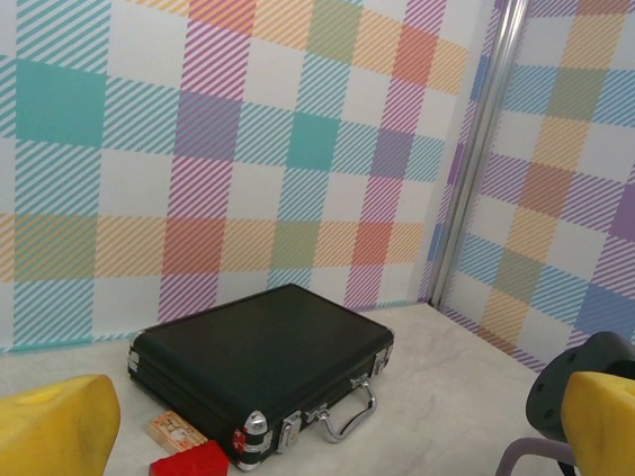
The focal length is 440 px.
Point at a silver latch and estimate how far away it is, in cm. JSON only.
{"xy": [293, 422], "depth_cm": 44.3}
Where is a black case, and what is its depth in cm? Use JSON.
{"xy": [253, 368], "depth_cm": 48.3}
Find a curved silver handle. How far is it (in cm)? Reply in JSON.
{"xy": [321, 415], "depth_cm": 48.8}
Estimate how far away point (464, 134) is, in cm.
92.3
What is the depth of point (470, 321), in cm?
95.8
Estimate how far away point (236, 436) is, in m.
0.417
